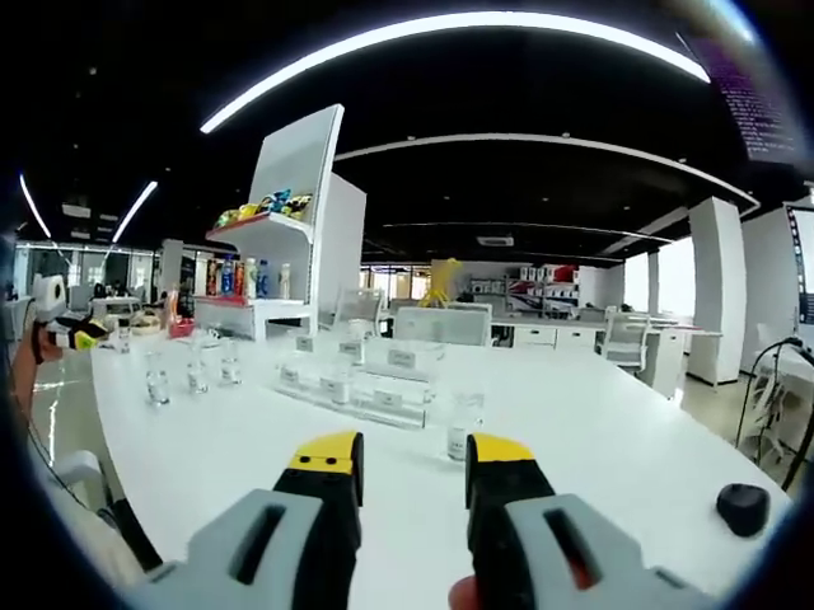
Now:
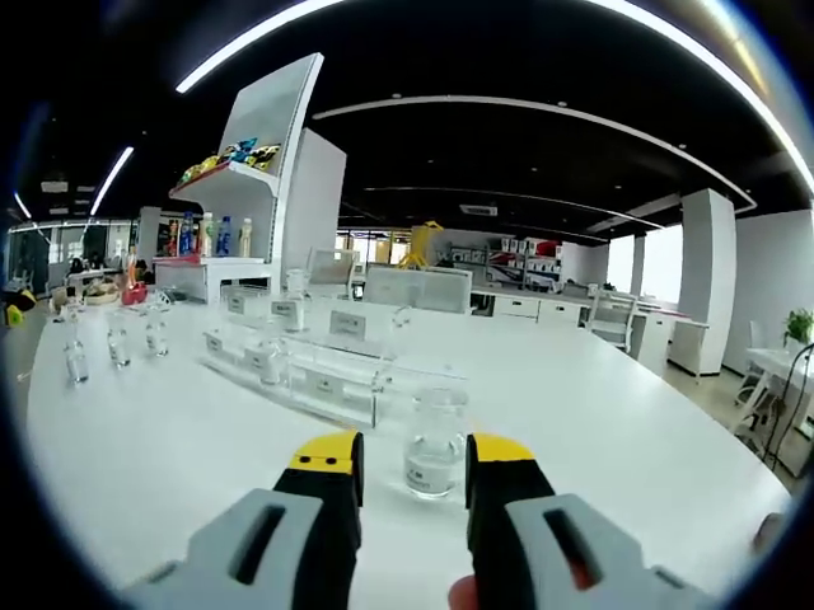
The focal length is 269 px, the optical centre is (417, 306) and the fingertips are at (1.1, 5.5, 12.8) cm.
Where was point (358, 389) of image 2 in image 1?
[412, 403]
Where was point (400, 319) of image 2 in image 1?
[438, 353]
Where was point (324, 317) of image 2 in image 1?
[382, 353]
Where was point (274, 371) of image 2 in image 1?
[345, 394]
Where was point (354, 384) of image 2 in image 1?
[410, 400]
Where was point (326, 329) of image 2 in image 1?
[384, 362]
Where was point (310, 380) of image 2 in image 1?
[377, 399]
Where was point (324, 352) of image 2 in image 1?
[385, 379]
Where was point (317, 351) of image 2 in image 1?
[379, 378]
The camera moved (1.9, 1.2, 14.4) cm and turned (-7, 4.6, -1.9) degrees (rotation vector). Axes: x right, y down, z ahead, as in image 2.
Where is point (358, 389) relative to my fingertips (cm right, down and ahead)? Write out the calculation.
In image 1: (412, 403)
Lens distortion: too large to triangulate
Depth by eye ≈ 28.0 cm
Right of the camera ≈ -6.6 cm
Down from the camera ≈ 9.1 cm
From the fingertips = (right, down, depth) - fingertips = (-6.6, 9.1, 28.0) - (1.1, 5.5, 12.8) = (-7.7, 3.6, 15.2) cm
Between the fingers? no
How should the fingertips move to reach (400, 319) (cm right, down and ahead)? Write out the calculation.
In image 1: (438, 353)
Lens distortion: too large to triangulate
Depth by eye ≈ 33.2 cm
Right of the camera = (x - centre x) * depth / focal length = (400 - 417) * 33.2 / 269 = -2.1 cm
Down from the camera = (y - centre y) * depth / focal length = (319 - 306) * 33.2 / 269 = 1.6 cm
From the fingertips = (right, down, depth) - fingertips = (-2.1, 1.6, 33.2) - (1.1, 5.5, 12.8) = (-3.2, -3.9, 20.4) cm
Between the fingers? no
